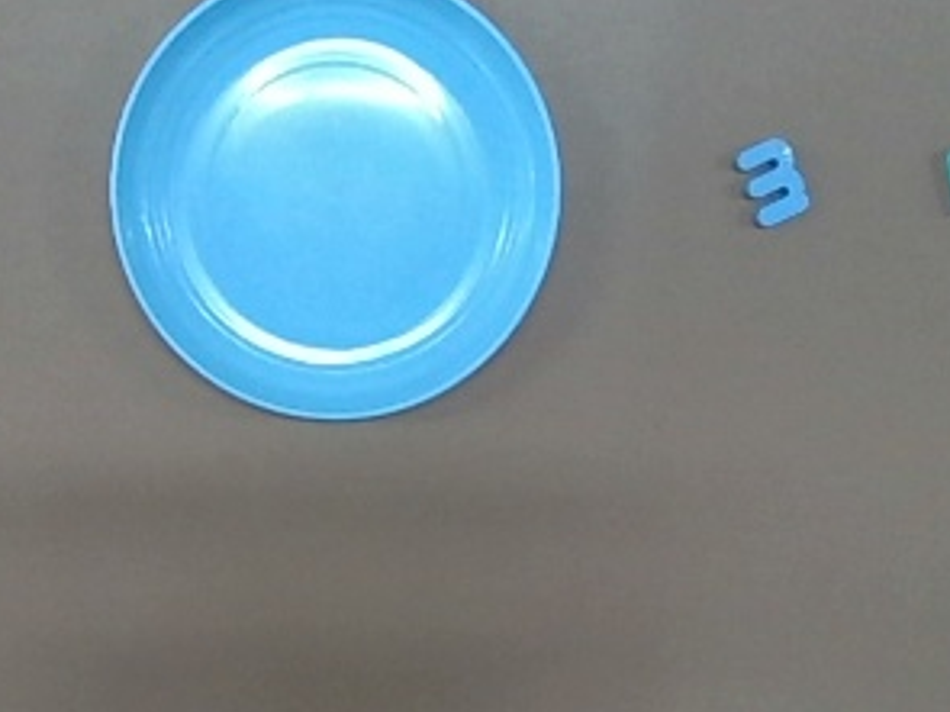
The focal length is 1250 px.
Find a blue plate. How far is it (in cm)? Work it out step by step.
Position in the image: (333, 188)
Opposite edges: (111, 190), (558, 190)
Apparent span = 558 - 111 = 447 px
Real span ≈ 19.7 cm
Depth = focal length * real span / apparent span = 1250 * 19.7 / 447 = 55.1 cm
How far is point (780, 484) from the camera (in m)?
0.606
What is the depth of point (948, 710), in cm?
63.7
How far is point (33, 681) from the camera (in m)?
0.629
